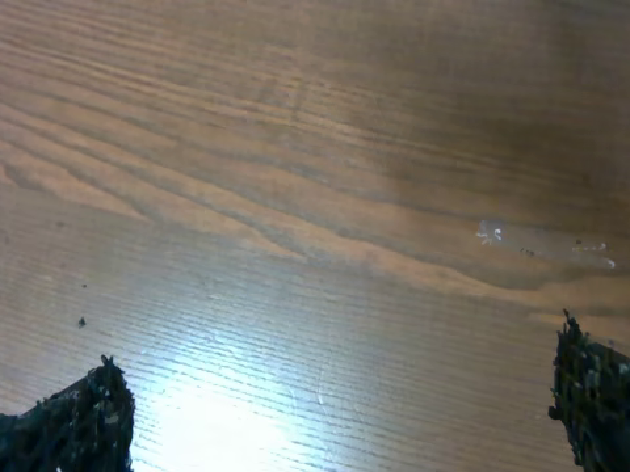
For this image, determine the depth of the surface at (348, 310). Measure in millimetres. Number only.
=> 261
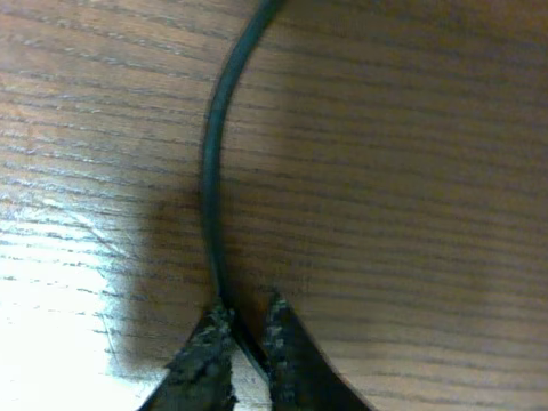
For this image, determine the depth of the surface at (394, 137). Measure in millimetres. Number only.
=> 103
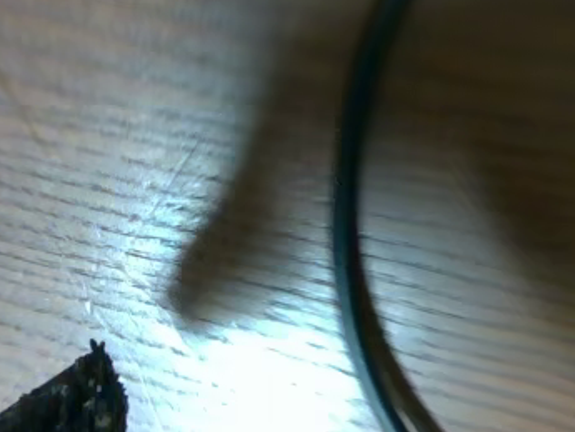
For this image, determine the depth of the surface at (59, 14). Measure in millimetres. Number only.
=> 99
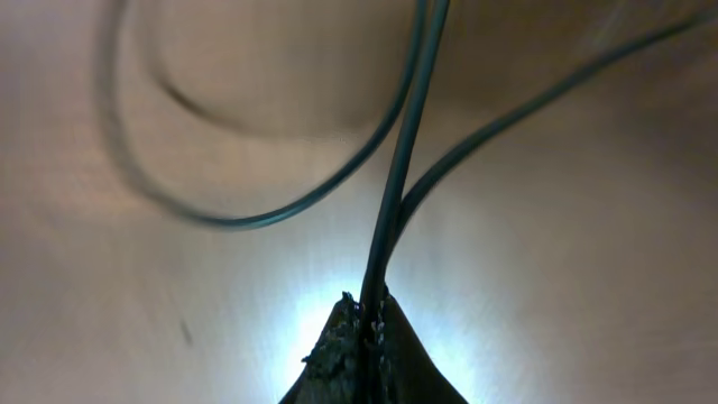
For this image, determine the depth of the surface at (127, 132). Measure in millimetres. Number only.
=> 202
